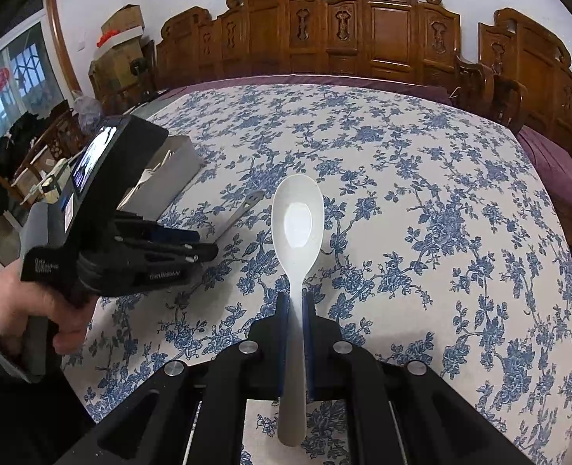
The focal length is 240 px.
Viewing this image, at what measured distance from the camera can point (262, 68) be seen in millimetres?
1171

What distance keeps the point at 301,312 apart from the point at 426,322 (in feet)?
0.40

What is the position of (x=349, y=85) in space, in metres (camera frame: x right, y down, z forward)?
(0.266, -0.641, 0.869)

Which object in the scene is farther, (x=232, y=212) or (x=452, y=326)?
(x=232, y=212)

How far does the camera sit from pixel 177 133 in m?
0.49

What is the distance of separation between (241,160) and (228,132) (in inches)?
4.89

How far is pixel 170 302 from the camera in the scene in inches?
8.25

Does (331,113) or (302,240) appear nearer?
(302,240)

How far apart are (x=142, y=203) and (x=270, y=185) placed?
16.7cm

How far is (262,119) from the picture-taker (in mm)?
439

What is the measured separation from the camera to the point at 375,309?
179 millimetres

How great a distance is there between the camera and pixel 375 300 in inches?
7.26

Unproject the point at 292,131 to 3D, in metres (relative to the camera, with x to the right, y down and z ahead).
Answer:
(0.010, -0.174, 0.387)

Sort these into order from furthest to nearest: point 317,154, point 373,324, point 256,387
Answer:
point 317,154, point 373,324, point 256,387

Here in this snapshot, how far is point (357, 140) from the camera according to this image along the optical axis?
34.6 cm

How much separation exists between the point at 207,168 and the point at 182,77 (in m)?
1.67

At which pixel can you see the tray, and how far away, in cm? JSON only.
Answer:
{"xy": [179, 159], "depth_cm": 30.5}

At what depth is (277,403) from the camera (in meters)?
0.14

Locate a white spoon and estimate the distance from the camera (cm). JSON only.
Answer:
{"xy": [298, 221], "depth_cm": 14.5}
